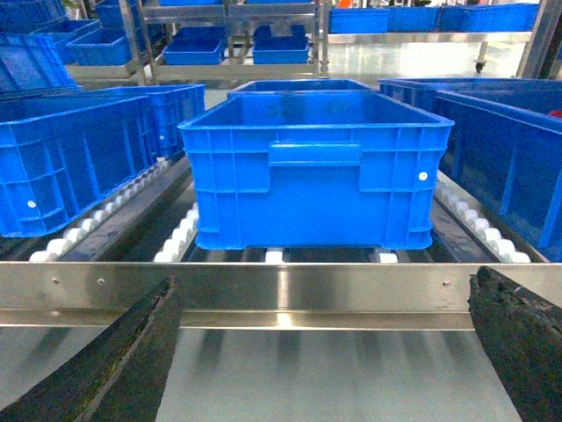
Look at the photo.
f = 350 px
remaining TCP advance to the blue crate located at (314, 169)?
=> 31.0cm
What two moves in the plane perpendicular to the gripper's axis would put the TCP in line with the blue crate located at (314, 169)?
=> right 1.9cm and down 8.7cm
